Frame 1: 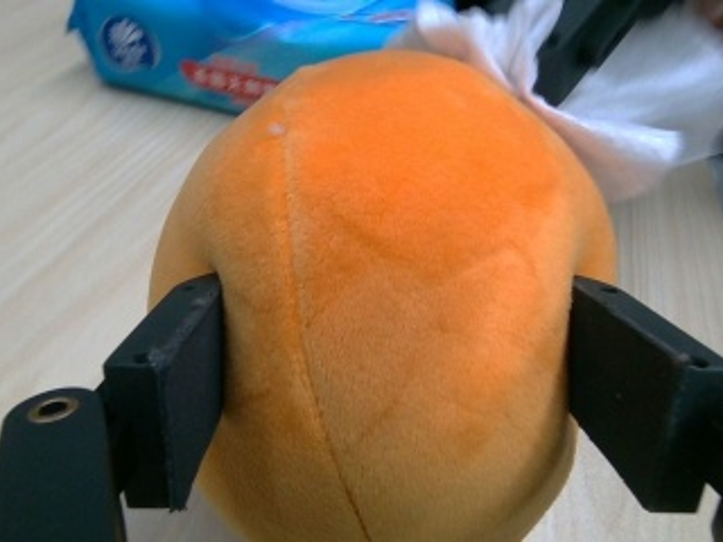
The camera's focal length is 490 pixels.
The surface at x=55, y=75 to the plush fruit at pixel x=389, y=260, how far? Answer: 12 inches
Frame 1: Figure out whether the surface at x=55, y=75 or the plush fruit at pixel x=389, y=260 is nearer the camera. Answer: The plush fruit at pixel x=389, y=260
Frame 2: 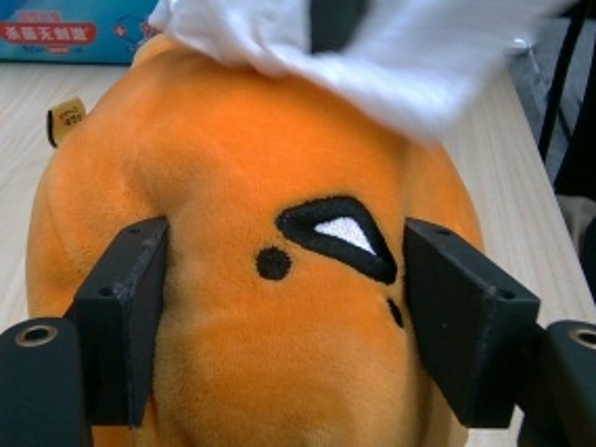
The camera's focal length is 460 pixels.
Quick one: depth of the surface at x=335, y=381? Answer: 3 inches
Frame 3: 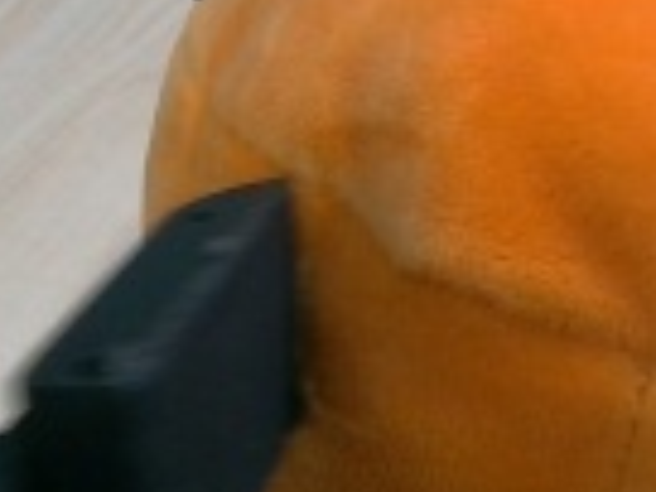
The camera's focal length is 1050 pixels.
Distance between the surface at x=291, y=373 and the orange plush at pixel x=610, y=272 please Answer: 1 inch
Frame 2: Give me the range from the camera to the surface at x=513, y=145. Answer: 10 inches
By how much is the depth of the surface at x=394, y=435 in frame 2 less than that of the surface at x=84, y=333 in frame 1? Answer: 4 inches
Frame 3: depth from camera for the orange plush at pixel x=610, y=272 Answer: 3 inches
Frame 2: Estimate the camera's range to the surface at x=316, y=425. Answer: 3 inches
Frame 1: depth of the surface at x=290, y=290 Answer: 3 inches
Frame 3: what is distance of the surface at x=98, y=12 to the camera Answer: 10 inches
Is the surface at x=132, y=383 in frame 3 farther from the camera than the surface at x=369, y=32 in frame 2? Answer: No
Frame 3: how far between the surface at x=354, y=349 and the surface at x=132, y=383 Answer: 1 inch
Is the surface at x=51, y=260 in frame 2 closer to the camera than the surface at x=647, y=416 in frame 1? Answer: No
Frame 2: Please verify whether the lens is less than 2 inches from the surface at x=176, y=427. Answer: No
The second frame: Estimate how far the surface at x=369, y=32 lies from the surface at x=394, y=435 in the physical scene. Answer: 3 inches
